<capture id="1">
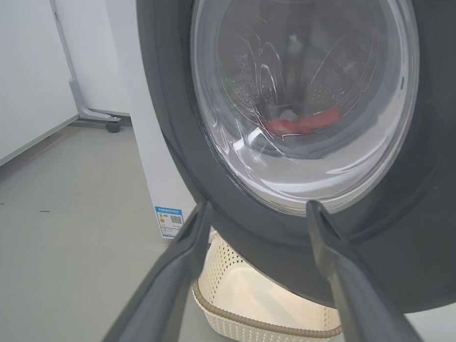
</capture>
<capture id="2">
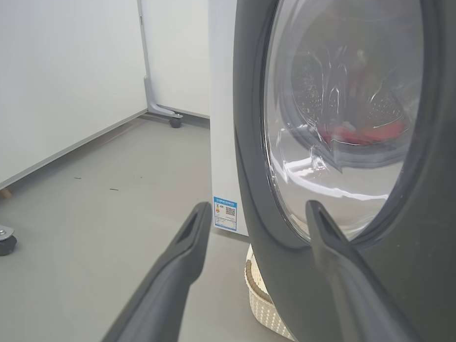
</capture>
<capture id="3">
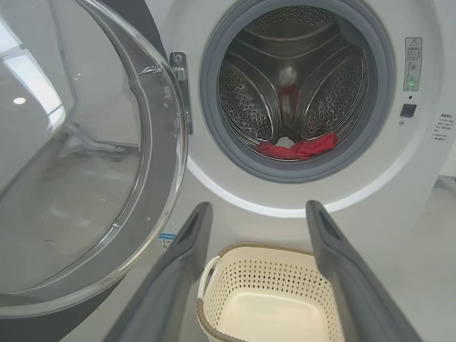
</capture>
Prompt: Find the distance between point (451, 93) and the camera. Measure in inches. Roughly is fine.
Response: 13 inches, roughly.

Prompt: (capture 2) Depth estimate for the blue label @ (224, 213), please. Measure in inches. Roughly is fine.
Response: The depth is 23 inches.

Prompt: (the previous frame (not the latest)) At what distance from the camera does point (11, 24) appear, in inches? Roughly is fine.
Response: 26 inches, roughly.

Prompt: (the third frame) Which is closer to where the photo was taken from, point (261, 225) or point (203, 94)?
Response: Point (203, 94), by the look of it.

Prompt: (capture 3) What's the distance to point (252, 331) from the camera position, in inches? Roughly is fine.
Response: Looks like 18 inches.

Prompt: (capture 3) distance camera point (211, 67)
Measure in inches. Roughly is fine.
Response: About 16 inches.

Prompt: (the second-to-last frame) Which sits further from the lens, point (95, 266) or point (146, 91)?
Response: Point (146, 91), by depth.

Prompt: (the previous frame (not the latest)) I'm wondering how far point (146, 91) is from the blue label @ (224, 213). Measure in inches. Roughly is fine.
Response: My estimate is 32 inches.

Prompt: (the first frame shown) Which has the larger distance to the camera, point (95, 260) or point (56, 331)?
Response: Point (95, 260) lies farther out.

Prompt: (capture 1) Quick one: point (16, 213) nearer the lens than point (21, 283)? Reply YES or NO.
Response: NO

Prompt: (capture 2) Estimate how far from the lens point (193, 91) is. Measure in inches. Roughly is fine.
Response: It's roughly 43 inches from the lens.

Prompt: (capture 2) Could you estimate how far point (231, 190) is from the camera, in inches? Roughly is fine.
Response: It's 22 inches away.

